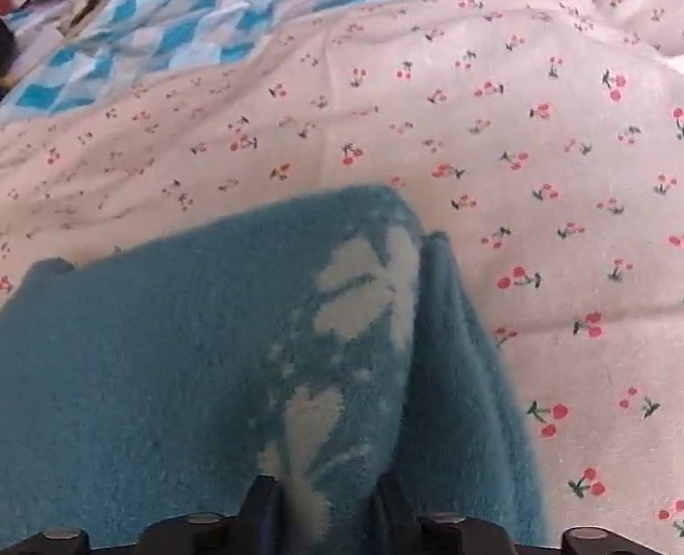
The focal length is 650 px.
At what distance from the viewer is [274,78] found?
437 mm

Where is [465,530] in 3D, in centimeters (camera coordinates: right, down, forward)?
(1.9, 3.8, 9.1)

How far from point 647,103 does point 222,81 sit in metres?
0.377

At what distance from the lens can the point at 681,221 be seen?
26.0cm

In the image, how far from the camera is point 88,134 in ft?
1.858

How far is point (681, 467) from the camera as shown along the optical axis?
0.186 metres

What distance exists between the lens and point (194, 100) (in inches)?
21.57

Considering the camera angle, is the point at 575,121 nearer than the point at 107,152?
Yes

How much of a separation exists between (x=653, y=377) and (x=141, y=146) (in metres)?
0.431

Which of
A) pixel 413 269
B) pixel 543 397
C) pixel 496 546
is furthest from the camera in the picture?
pixel 543 397

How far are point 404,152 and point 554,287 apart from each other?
13.3cm

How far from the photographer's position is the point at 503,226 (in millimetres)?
293

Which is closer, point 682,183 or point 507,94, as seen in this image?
point 682,183

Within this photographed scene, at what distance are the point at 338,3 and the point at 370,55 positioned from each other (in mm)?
171

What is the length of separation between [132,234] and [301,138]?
12.2 centimetres

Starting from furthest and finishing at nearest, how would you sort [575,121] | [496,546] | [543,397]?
1. [575,121]
2. [543,397]
3. [496,546]

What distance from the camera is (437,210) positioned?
31.3cm

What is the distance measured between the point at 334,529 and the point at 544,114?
0.928 ft

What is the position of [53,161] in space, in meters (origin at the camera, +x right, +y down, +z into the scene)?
(-0.266, -0.112, 0.554)

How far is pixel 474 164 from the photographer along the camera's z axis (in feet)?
1.079

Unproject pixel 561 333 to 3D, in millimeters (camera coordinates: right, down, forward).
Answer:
(85, 21, 240)

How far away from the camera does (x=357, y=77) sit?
0.417 metres

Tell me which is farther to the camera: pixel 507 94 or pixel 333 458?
pixel 507 94
